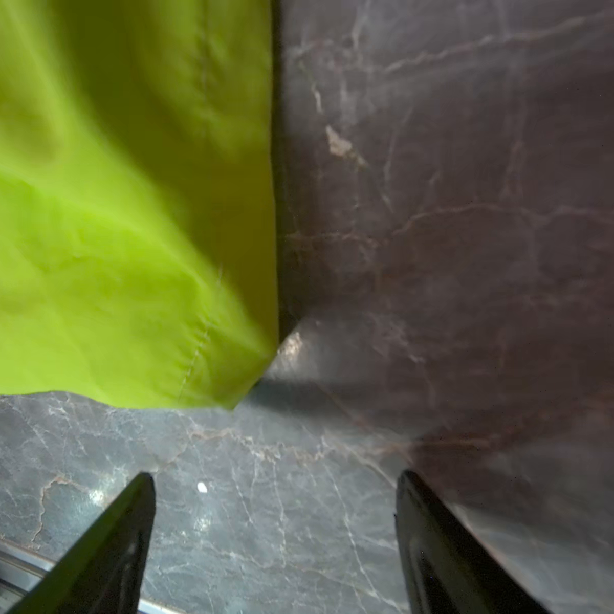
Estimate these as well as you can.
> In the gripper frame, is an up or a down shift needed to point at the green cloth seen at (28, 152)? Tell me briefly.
It's up in the gripper's frame.
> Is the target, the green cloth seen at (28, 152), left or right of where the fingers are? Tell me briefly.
Left, I think.
